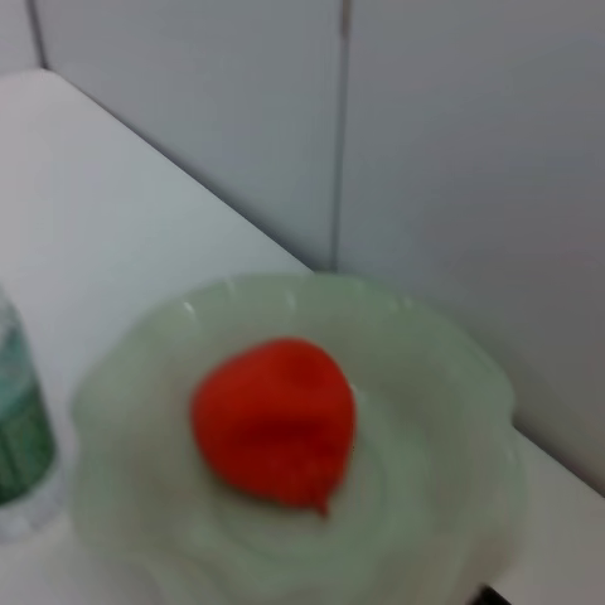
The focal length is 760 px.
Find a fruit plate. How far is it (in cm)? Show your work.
Location: (420, 530)
Edge pixels: (80, 439), (516, 439)
Size in the image = 516 - 80 = 436 px
Actual size ≈ 21.1 cm
Depth = focal length * actual size / size in the image = 760 * 21.1 / 436 = 36.8 cm
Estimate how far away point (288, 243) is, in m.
0.56
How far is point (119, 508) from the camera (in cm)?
37.6
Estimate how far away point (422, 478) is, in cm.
40.0
